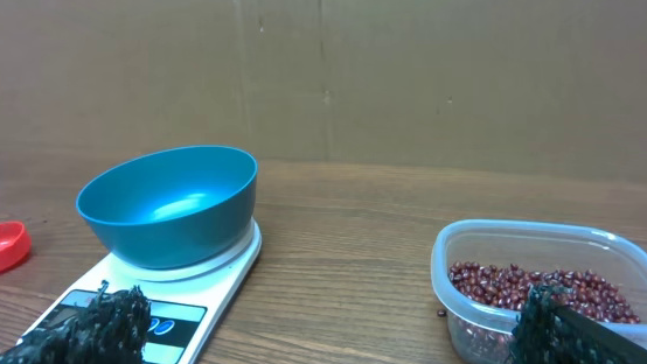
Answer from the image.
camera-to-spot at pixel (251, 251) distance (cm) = 39.8
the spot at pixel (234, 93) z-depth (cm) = 64.8
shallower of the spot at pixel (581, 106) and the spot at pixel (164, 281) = spot at pixel (164, 281)
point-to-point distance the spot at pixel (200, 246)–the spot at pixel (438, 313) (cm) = 22.0
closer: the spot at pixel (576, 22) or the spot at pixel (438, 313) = spot at pixel (438, 313)
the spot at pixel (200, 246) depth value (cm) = 34.1
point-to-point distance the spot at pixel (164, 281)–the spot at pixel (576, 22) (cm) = 56.9
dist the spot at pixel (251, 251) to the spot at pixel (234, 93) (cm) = 34.4
